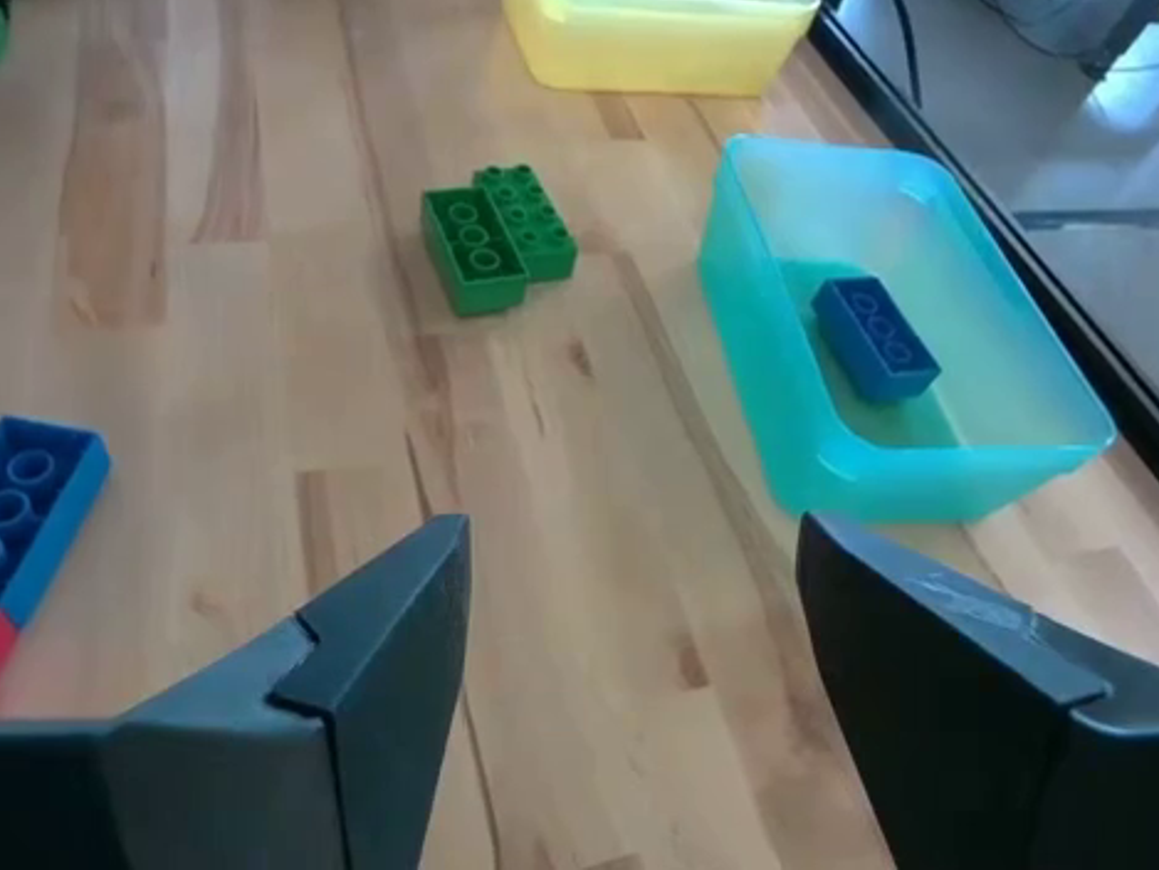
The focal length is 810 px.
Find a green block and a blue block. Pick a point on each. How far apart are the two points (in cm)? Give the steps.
Green block: at (475, 260), depth ≈ 36.3 cm
Blue block: at (883, 354), depth ≈ 37.6 cm
Gap across the image ≈ 19.3 cm
Depth gap = 37.6 − 36.3 = 1.3 cm
Straight-line distance = √(gap across the image² + depth gap²) = √(19.3² + 1.3²) = 19.3 cm
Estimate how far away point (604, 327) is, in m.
0.38
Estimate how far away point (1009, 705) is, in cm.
6.5
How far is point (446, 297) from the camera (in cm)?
37.2
